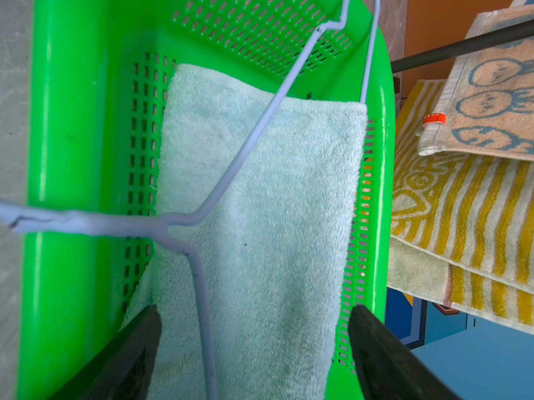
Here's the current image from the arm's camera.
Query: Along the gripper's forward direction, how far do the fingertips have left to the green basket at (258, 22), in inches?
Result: approximately 5.5 in
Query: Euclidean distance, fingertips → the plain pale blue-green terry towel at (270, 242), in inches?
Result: approximately 3.3 in
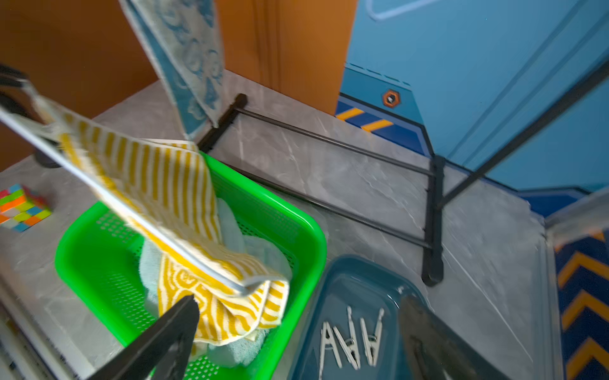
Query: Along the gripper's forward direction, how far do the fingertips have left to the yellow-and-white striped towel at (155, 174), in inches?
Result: approximately 9.3 in
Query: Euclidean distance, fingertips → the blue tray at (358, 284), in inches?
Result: approximately 13.4 in
